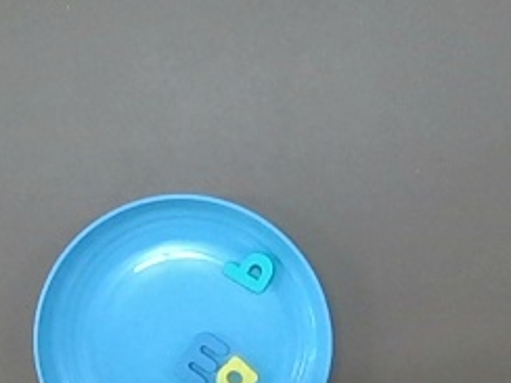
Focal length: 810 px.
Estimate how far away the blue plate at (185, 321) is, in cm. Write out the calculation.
Physical span ≈ 19.7 cm
Edge pixels: (34, 342), (331, 342)
Apparent span = 331 - 34 = 297 px
Distance = focal length · physical span / apparent span = 810 · 19.7 / 297 = 53.7 cm
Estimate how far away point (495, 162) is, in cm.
54.7
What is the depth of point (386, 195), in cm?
55.0
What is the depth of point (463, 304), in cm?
55.6
